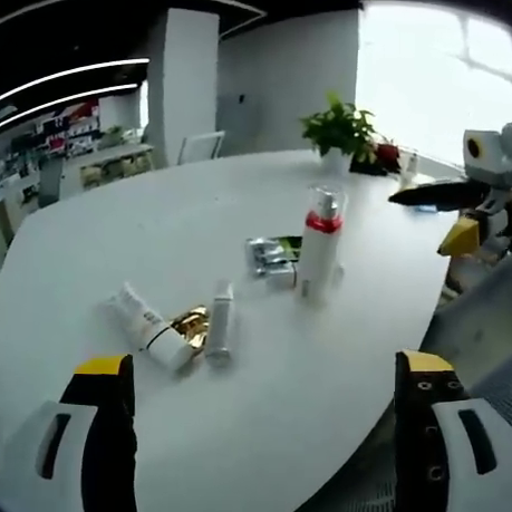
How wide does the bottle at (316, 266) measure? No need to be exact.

41 mm

